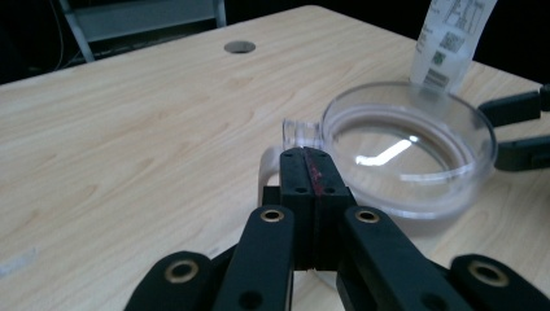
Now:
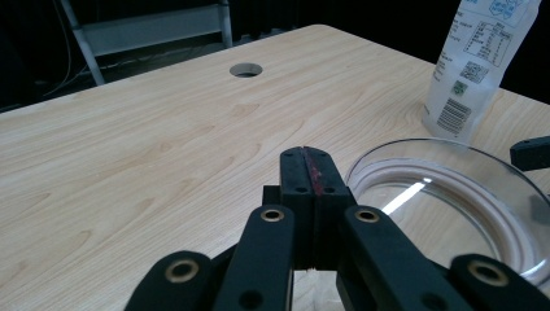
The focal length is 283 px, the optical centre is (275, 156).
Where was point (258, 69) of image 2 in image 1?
[252, 46]
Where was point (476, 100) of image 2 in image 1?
[453, 69]
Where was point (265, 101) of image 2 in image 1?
[258, 75]
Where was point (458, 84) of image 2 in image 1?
[437, 55]
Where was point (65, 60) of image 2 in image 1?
[57, 45]
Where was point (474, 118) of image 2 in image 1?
[451, 87]
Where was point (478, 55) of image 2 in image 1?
[455, 25]
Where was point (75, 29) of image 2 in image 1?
[68, 13]
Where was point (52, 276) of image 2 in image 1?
[63, 222]
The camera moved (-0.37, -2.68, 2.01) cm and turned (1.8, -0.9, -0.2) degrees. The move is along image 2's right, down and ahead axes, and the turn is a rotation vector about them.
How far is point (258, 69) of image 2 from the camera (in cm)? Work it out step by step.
Match in image 1: (252, 46)
Lens distortion: small
With the camera's turn undone = (252, 46) rotated by (-1.8, 0.9, 0.2) degrees = (257, 56)
Disparity in y = 56 - 69 = -13 px
Pixels from centre = 56 - 156 = -100 px
Depth = (focal length * move down - pixels from centre * move ahead) / disparity = (283 * (-2.68) - (-100) * 2.01) / (-13) = (-758.44 - (-201)) / (-13) = -557.44 / (-13) = 42.9 cm
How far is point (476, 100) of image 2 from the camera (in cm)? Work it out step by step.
Match in image 1: (453, 69)
Lens distortion: small
With the camera's turn undone = (453, 69) rotated by (-1.8, 0.9, 0.2) degrees = (458, 78)
Disparity in y = 78 - 100 = -22 px
Pixels from centre = 78 - 156 = -78 px
Depth = (focal length * move down - pixels from centre * move ahead) / disparity = (283 * (-2.68) - (-78) * 2.01) / (-22) = (-758.44 - (-156.78)) / (-22) = -601.66 / (-22) = 27.3 cm
